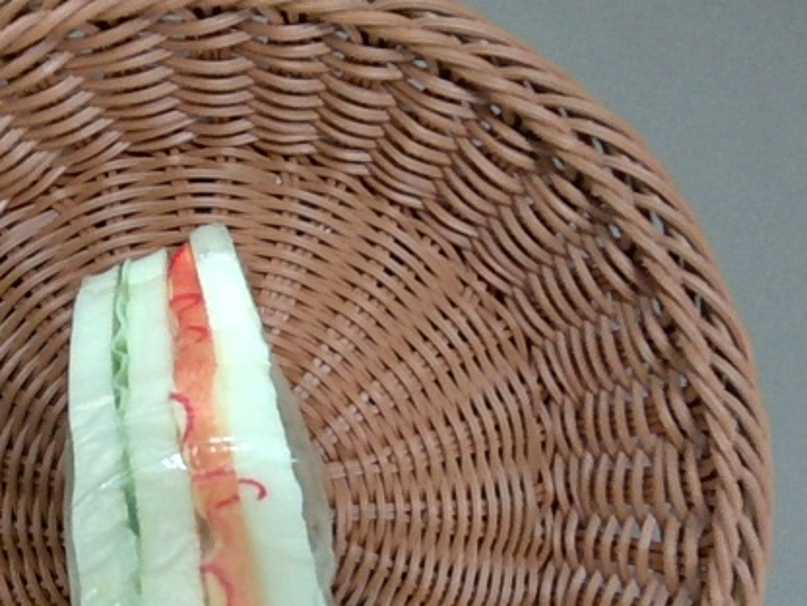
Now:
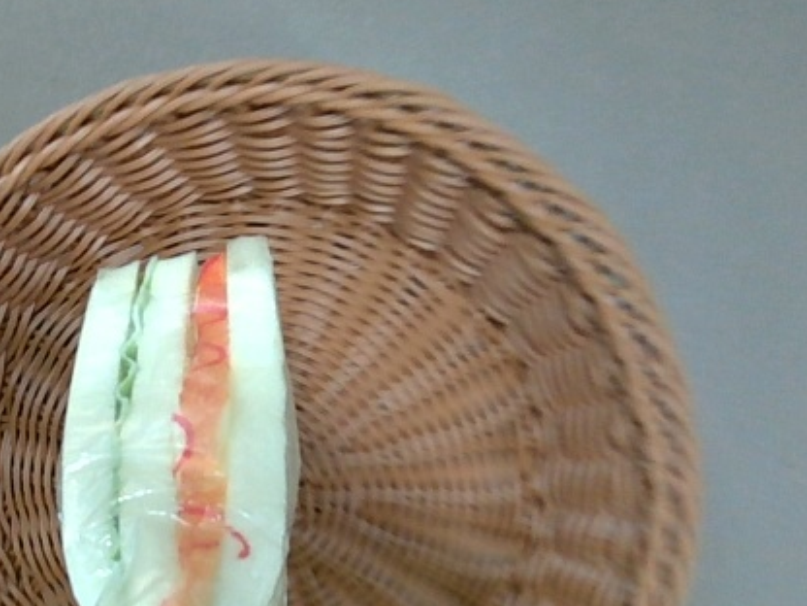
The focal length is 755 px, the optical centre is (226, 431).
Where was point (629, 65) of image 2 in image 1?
out of view
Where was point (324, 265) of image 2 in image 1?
[289, 228]
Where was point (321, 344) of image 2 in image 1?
[291, 328]
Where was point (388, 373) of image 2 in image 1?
[375, 361]
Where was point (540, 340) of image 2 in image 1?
[553, 311]
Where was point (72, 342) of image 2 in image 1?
out of view
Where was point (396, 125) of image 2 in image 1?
[389, 33]
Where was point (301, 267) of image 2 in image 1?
[261, 232]
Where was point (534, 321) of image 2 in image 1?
[550, 287]
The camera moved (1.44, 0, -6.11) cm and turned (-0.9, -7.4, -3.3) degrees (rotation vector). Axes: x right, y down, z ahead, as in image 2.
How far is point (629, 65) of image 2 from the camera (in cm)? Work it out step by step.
In image 1: out of view, so can't triangulate
Depth ≈ 27.2 cm
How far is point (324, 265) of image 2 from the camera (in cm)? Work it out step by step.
In image 1: (289, 228)
Lens distortion: small
Without the rotation = (289, 228) rotated by (0.9, 7.4, 3.3) degrees = (402, 218)
Shift in x = 402 − 324 = 78 px
Pixels from centre = 402 − 226 = 176 px
Depth = (focal length × move right − pixels from centre × move ahead) ÷ shift = (755 × 1.44 − 176 × (-6.11)) ÷ 78 = (1087.2 − (-1075.36)) ÷ 78 = 2162.56 ÷ 78 = 27.7 cm
